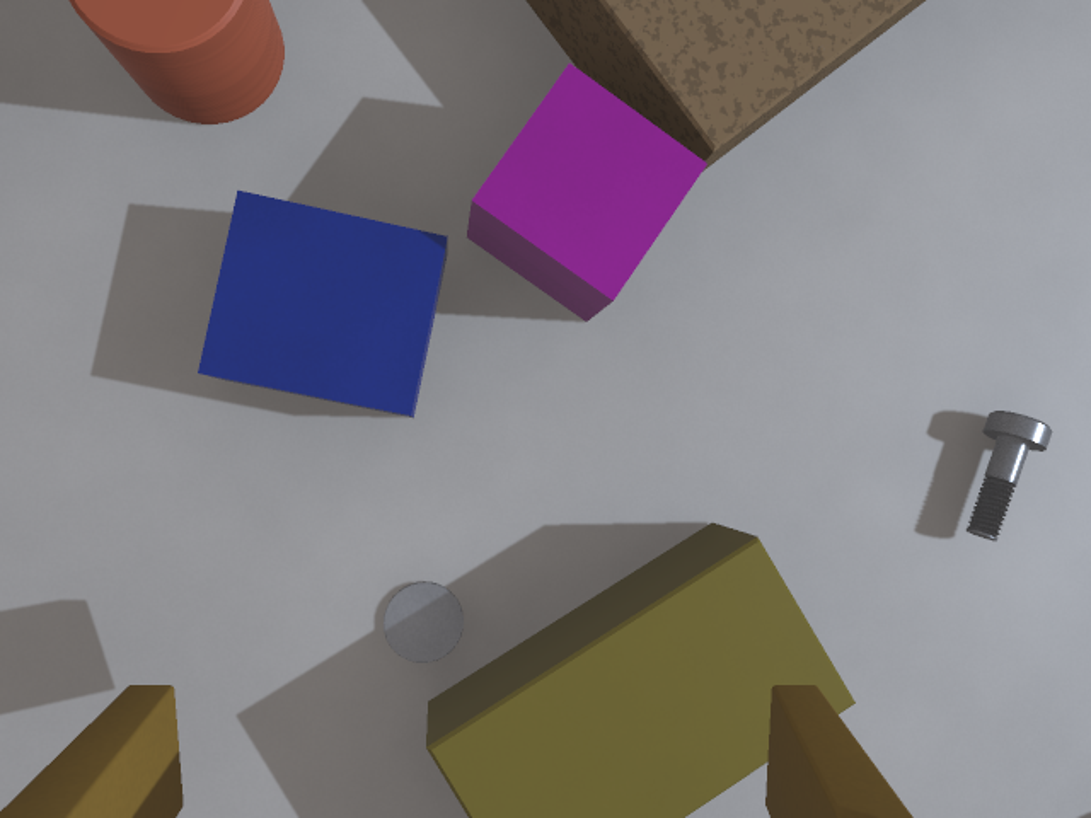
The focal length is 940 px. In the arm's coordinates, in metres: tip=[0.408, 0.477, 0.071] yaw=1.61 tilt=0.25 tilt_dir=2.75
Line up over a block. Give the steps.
Block: pixel (634, 692)
Going straight down, the gripper lands at: (460, 622)
Error right in the image ≈ 0.036 m
Error up in the image ≈ -0.009 m
Image right, in the arm's axes = (cos(yaw), sin(yaw)) = (cos(1.61), sin(1.61)) = (-0.039, 0.999)
Image up, in the arm's axes = (-sin(yaw), cos(yaw)) = (-0.999, -0.039)
Move = error right · image right + error up · image up = 0.036 · (-0.039, 0.999) + (-0.009) · (-0.999, -0.039) = (0.008, 0.036) m
New position = tip + move = (0.408, 0.477) + (0.008, 0.036) = (0.416, 0.513) m
Length of the move = √(0.008² + 0.036²) = 0.037 m
Lined up to begin with (within 0.02 m)? 0.037 ≥ 0.02, so no
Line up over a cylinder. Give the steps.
Cylinder: pixel (193, 51)
Going straight down, the gripper lands at: (460, 622)
Error right in the image ≈ -0.054 m
Error up in the image ≈ 0.121 m
Image right, in the arm's axes = (cos(yaw), sin(yaw)) = (cos(1.61), sin(1.61)) = (-0.039, 0.999)
Image up, in the arm's axes = (-sin(yaw), cos(yaw)) = (-0.999, -0.039)
Move = error right · image right + error up · image up = -0.054 · (-0.039, 0.999) + 0.121 · (-0.999, -0.039) = (-0.119, -0.059) m
New position = tip + move = (0.408, 0.477) + (-0.119, -0.059) = (0.289, 0.418) m
Length of the move = √((-0.119)² + (-0.059)²) = 0.133 m
Lined up to begin with (within 0.02 m)? 0.133 ≥ 0.02, so no
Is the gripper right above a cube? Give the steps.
Cube: pixel (582, 195)
Going straight down, the gripper lands at: (460, 622)
Error right in the image ≈ 0.025 m
Error up in the image ≈ 0.096 m
Image right, in the arm's axes = (cos(yaw), sin(yaw)) = (cos(1.61), sin(1.61)) = (-0.039, 0.999)
Image up, in the arm's axes = (-sin(yaw), cos(yaw)) = (-0.999, -0.039)
Move = error right · image right + error up · image up = 0.025 · (-0.039, 0.999) + 0.096 · (-0.999, -0.039) = (-0.097, 0.021) m
New position = tip + move = (0.408, 0.477) + (-0.097, 0.021) = (0.311, 0.498) m
Length of the move = √((-0.097)² + 0.021²) = 0.099 m
Lined up (within 0.02 m)? 0.099 ≥ 0.02, so no
